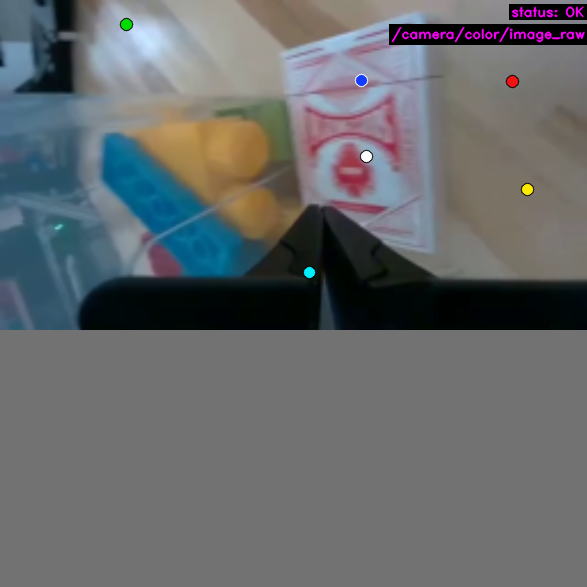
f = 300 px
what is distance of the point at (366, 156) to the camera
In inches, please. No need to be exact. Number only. 5
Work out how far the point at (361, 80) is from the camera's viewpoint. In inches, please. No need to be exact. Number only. 5
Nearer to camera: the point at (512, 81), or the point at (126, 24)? point at (512, 81)
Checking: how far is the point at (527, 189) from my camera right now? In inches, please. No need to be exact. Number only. 4
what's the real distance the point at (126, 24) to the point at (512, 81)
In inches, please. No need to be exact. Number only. 13
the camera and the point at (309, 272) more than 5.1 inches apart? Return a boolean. False
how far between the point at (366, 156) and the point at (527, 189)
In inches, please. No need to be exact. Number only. 2
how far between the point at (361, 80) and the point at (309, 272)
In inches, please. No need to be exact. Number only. 3
